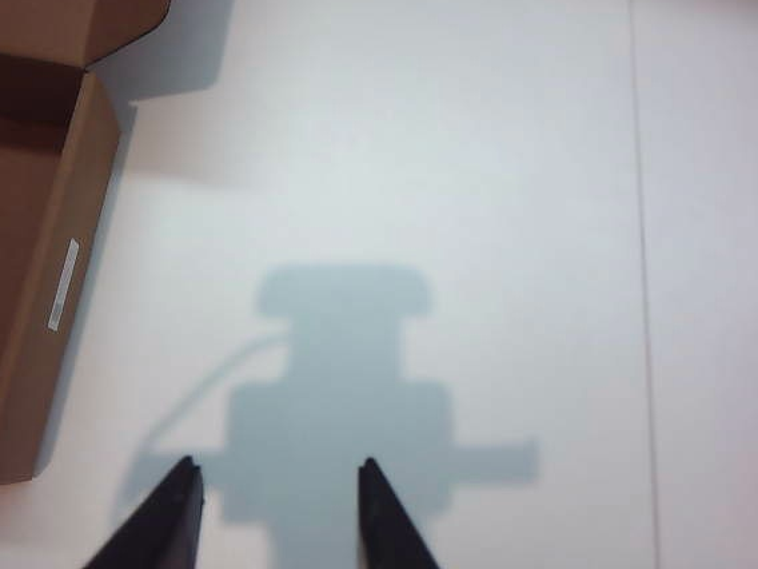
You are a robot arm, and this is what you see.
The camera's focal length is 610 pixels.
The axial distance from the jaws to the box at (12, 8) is 24.4 centimetres.
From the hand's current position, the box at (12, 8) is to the left.
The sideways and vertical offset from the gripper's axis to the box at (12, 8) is 15.3 centimetres left and 2.6 centimetres up.
